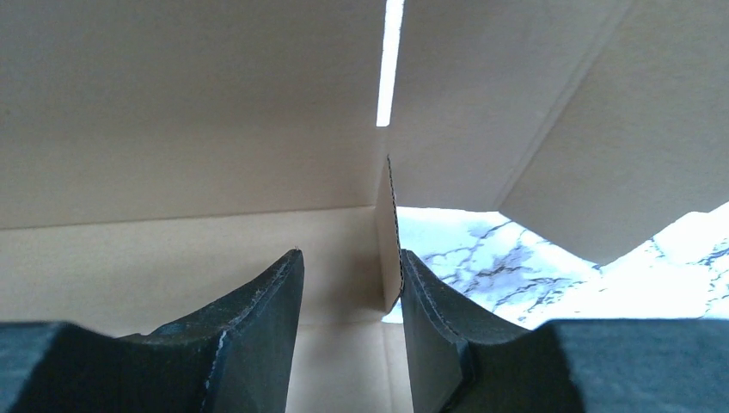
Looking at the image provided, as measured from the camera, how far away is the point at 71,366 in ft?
0.119

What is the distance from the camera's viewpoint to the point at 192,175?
160 millimetres

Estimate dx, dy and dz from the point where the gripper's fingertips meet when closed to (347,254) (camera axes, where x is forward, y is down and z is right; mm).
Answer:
(35, 3, -3)

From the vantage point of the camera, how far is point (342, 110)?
0.133m

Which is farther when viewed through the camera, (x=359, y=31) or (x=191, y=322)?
(x=359, y=31)

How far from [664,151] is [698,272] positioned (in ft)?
0.385

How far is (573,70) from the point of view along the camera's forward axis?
0.388 ft

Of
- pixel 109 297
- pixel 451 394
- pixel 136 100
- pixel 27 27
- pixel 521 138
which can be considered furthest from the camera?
pixel 109 297

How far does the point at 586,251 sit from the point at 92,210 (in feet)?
0.816

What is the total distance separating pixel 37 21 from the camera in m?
0.098

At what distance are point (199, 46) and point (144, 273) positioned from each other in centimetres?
12.1

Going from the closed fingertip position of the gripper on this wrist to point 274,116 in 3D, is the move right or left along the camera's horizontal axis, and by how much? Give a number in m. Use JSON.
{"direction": "left", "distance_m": 0.026}

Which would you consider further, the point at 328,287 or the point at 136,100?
the point at 328,287

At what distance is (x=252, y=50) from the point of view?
108 mm

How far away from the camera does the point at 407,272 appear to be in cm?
12.1

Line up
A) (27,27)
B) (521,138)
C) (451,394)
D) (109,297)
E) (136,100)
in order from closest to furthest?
1. (451,394)
2. (27,27)
3. (136,100)
4. (521,138)
5. (109,297)

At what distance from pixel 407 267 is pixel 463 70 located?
0.218 ft

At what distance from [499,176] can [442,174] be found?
1.07 inches

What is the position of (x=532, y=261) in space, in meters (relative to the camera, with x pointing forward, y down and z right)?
(0.197, 0.027, 0.087)

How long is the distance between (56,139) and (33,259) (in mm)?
83

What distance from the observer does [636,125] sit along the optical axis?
4.92 inches

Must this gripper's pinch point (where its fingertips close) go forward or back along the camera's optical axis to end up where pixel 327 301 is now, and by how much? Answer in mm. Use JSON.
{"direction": "forward", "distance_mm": 26}

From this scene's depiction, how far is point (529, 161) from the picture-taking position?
16.2 centimetres

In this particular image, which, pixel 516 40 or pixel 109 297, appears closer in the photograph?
pixel 516 40

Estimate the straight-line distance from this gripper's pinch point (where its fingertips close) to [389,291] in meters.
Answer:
0.032

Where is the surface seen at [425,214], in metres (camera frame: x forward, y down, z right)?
(0.208, 0.002, 0.032)

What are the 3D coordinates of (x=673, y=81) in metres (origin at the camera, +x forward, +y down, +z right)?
(0.108, -0.038, 0.089)
